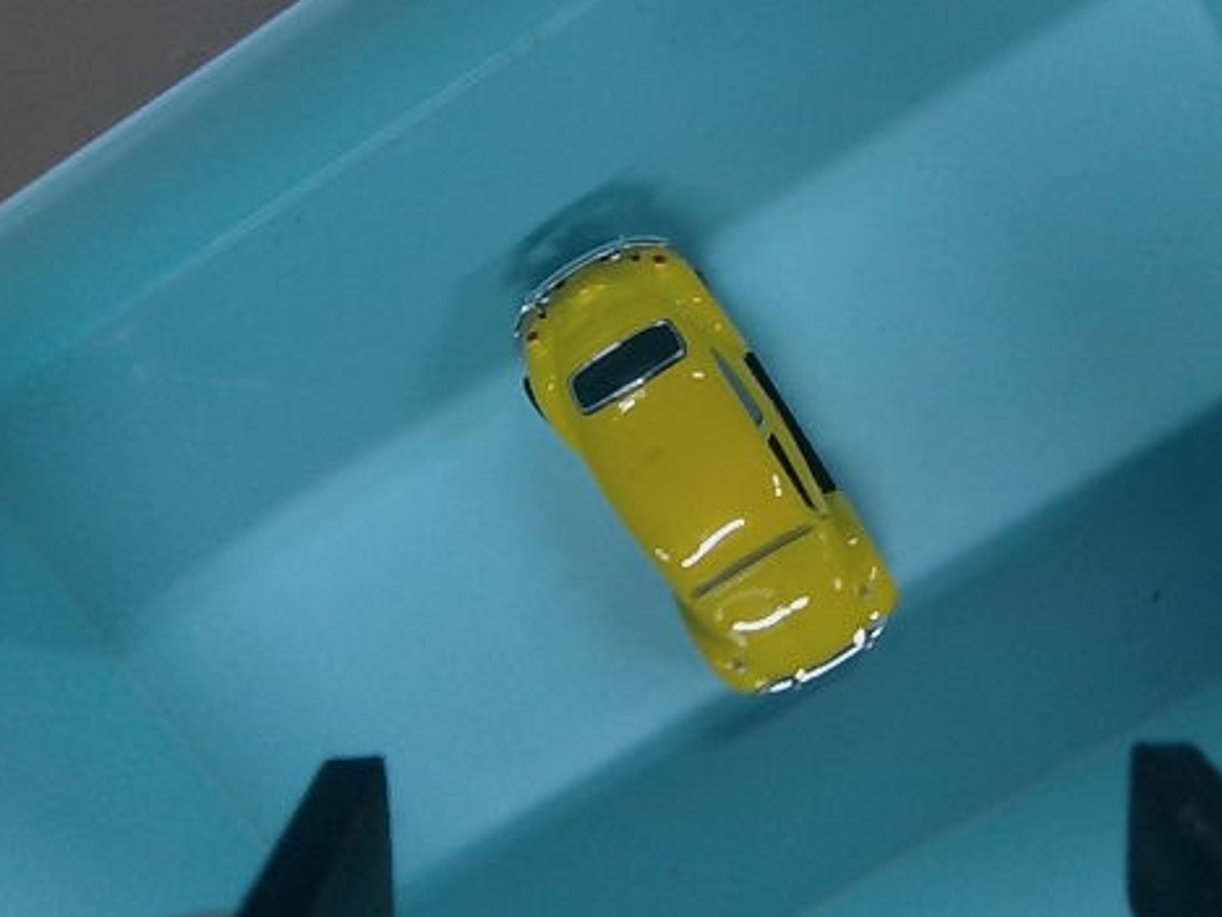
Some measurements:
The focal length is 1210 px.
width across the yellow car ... 4.2 cm
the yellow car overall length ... 10.6 cm
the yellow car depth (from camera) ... 24.8 cm
